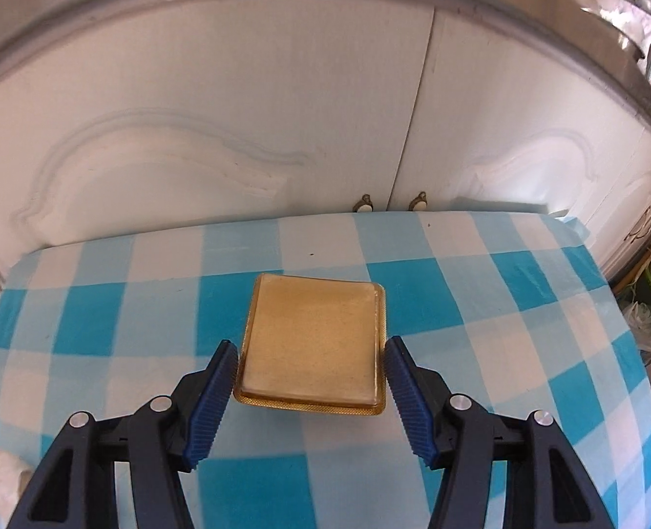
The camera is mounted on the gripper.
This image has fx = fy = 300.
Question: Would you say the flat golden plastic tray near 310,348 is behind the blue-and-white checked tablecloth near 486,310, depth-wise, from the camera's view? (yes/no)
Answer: no

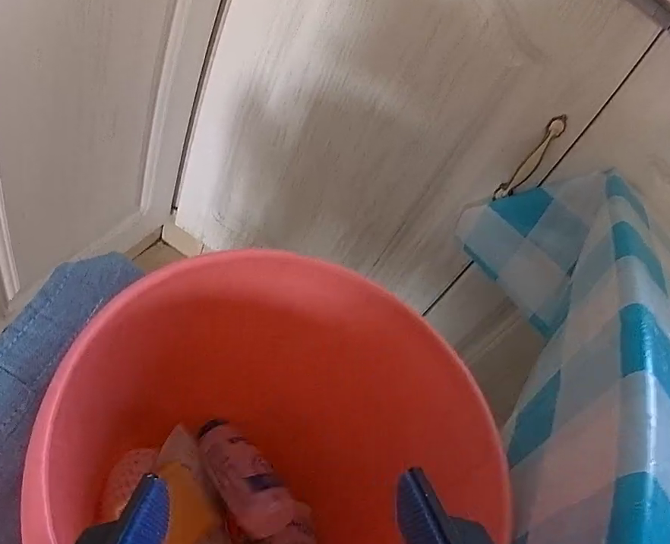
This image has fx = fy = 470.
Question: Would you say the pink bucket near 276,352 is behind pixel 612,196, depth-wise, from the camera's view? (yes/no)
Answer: no

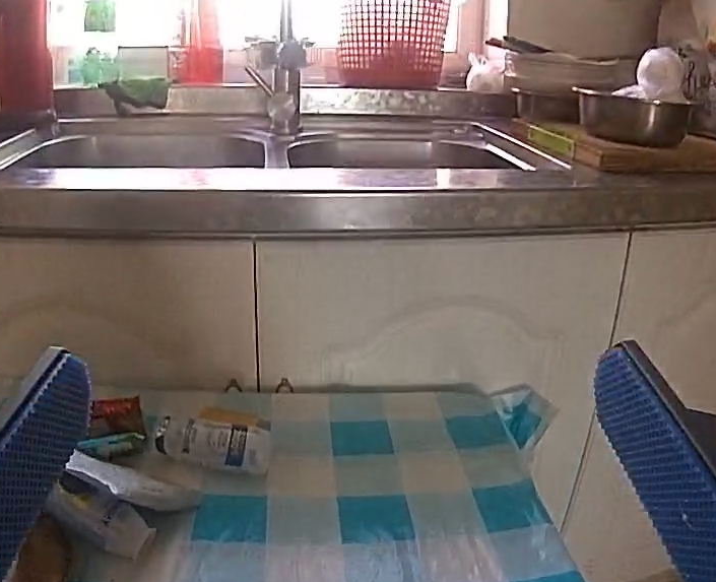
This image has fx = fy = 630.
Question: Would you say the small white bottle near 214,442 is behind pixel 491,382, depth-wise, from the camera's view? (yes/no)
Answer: no

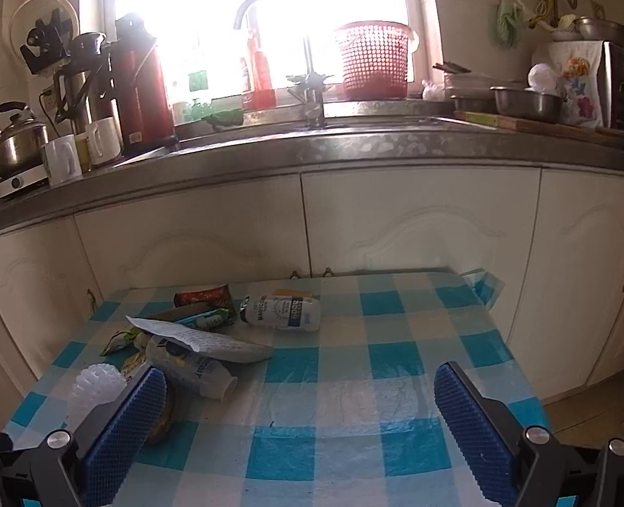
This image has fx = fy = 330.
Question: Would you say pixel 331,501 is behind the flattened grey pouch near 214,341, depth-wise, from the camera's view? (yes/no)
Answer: no

